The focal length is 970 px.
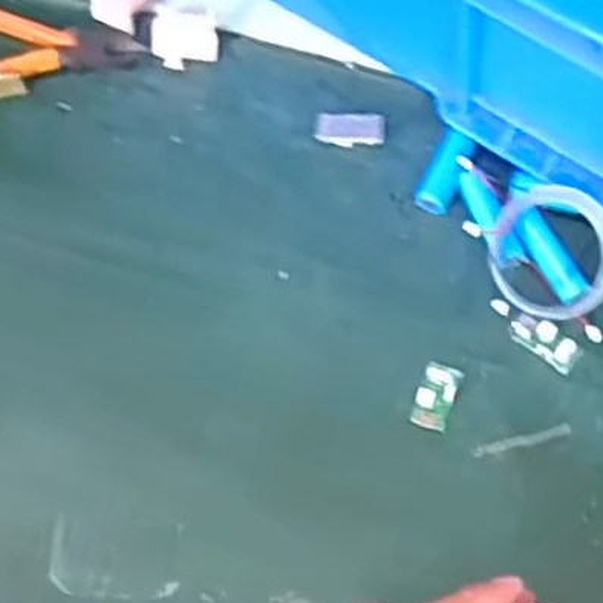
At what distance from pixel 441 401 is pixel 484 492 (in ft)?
0.15

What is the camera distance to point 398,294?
0.45 meters

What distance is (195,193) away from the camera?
1.573 feet

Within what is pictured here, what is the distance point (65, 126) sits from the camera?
1.672 ft

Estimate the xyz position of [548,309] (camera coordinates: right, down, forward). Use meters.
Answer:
(0.112, 0.003, 0.437)

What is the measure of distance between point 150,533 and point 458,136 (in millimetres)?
230

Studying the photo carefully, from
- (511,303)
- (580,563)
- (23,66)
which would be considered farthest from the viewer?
(23,66)

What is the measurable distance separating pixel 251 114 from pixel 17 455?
0.639 feet

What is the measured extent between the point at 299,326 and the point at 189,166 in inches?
3.83

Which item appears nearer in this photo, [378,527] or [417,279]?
[378,527]

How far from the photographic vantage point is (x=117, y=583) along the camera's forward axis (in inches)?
16.06

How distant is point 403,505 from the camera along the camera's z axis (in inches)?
16.21

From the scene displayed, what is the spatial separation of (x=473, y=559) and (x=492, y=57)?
0.22 m

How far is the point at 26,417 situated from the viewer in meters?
0.44

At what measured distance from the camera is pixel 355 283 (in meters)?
0.46

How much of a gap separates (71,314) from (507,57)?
0.728 feet

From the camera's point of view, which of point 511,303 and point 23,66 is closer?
point 511,303

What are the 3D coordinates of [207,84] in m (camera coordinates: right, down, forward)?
(-0.043, -0.102, 0.510)

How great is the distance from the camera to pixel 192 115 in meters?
0.50

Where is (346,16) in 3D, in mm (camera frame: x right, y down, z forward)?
(24, -132, 492)

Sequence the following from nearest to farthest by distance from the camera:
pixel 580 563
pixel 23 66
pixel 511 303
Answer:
pixel 580 563
pixel 511 303
pixel 23 66

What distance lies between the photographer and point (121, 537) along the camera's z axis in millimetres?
415
